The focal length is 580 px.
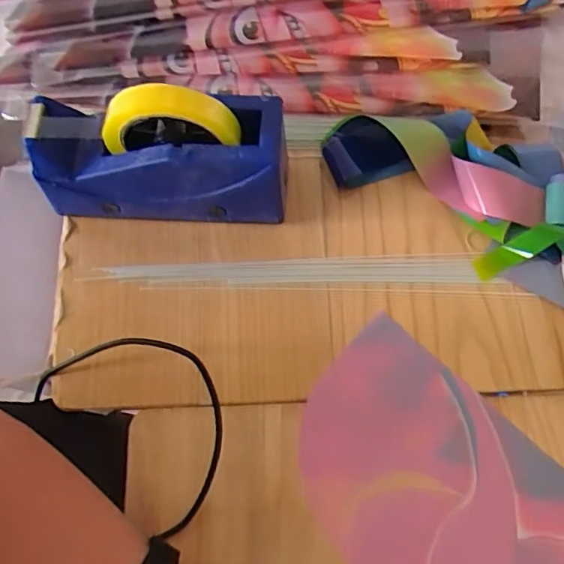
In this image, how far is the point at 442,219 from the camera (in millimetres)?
522

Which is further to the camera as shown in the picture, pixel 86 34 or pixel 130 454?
pixel 86 34

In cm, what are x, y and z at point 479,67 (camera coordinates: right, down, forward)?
(18.2, -19.8, 53.6)

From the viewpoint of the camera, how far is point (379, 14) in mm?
540

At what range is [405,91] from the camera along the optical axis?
54.0 centimetres

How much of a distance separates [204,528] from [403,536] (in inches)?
5.83

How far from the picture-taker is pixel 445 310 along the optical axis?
48.1cm

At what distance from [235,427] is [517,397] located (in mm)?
226

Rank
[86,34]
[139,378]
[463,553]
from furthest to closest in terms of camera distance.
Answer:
1. [86,34]
2. [139,378]
3. [463,553]

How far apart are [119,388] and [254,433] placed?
0.379 feet

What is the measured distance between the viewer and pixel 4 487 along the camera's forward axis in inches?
13.77

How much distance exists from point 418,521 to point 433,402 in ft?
0.295

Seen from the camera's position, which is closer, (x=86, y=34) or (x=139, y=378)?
(x=139, y=378)

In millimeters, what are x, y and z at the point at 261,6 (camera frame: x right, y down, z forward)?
(-19, -256, 541)

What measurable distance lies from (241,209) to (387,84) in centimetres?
18.6

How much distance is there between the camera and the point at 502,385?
0.468 m

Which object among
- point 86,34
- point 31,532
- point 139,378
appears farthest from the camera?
point 86,34

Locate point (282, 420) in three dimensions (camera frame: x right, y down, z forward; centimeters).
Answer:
(0.0, 11.0, 46.5)

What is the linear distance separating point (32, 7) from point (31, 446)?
0.400 meters

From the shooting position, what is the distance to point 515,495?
440 mm

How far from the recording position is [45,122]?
0.438 meters

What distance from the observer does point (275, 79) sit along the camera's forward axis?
0.544m
